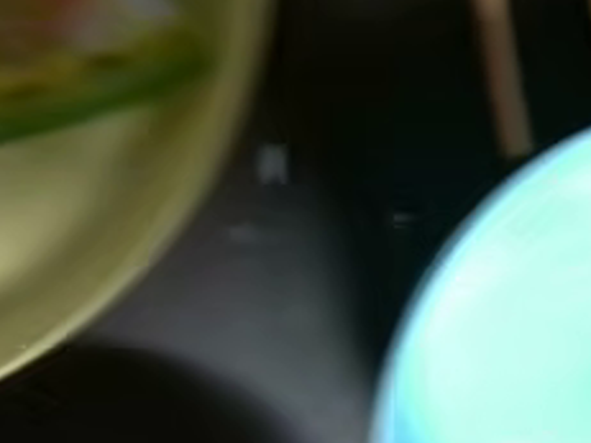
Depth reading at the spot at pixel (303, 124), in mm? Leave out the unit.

174

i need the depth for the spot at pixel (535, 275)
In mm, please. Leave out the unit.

171

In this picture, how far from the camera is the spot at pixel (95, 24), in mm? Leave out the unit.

162

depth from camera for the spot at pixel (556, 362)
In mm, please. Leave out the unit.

176

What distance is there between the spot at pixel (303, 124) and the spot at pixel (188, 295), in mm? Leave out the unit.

42

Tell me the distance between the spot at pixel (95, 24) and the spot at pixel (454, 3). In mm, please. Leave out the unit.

68

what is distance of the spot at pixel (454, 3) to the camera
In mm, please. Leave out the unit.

172

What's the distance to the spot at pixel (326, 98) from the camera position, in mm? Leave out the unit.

173

